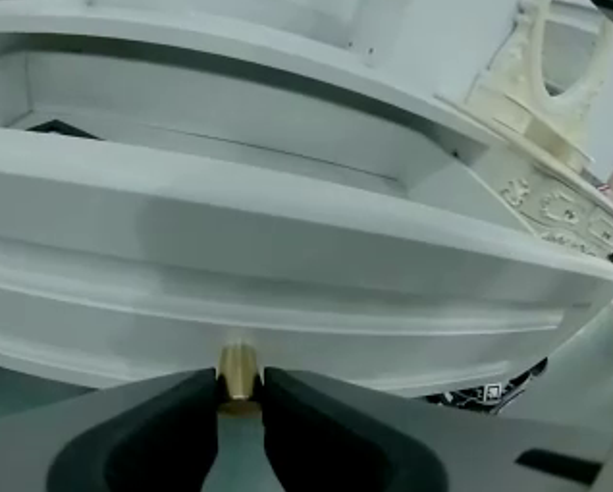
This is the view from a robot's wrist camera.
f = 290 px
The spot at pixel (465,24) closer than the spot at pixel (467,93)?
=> Yep
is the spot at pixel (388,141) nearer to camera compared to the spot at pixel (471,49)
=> Yep
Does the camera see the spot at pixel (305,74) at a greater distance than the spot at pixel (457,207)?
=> Nope
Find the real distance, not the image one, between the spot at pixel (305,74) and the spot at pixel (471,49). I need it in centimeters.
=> 98.5
